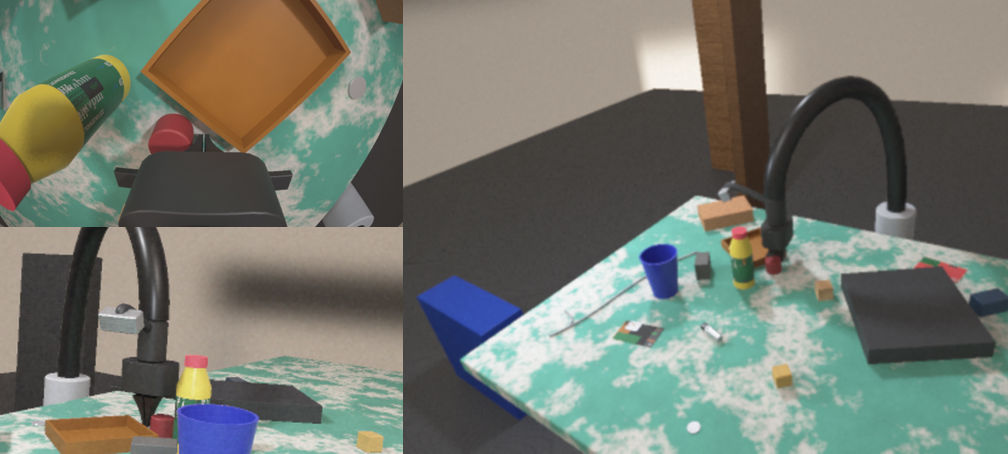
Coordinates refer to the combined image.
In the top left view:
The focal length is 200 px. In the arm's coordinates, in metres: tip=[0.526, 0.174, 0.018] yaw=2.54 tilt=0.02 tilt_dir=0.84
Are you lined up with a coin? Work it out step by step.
Coin: at (357, 87)
Where the gripper would land: (203, 135)
Offset right in the image ≈ 0.147 m
Offset up in the image ≈ 0.053 m
Image right, in the arm's axes = (cos(yaw), sin(yaw)) = (cos(2.54), sin(2.54)) = (-0.824, 0.566)
Image up, in the arm's axes = (-sin(yaw), cos(yaw)) = (-0.566, -0.824)
Move = offset right · image right + offset up · image up = 0.147 · (-0.824, 0.566) + 0.053 · (-0.566, -0.824) = (-0.151, 0.040) m
New position = tip + move = (0.526, 0.174) + (-0.151, 0.040) = (0.375, 0.214) m
Length of the move = √((-0.151)² + 0.040²) = 0.156 m
Lined up (within 0.02 m)? 0.156 ≥ 0.02, so no
